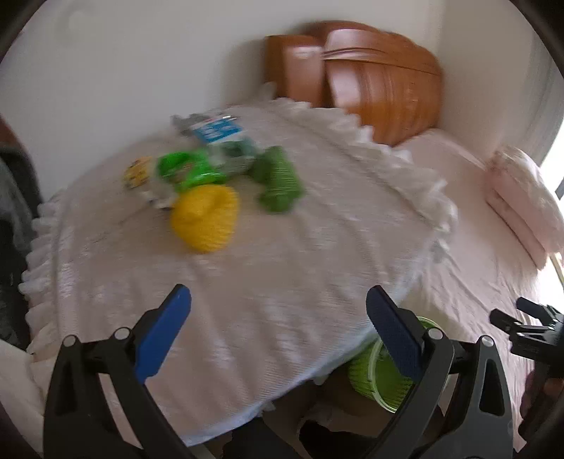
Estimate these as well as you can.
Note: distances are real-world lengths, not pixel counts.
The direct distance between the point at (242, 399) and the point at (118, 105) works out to 60 cm.
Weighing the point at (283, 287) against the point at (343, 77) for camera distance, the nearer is the point at (283, 287).
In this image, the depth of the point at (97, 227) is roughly 26 cm.
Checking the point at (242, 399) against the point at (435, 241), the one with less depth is the point at (242, 399).
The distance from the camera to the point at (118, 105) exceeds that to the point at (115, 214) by 7 cm.
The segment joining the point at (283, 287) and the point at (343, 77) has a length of 64 cm.
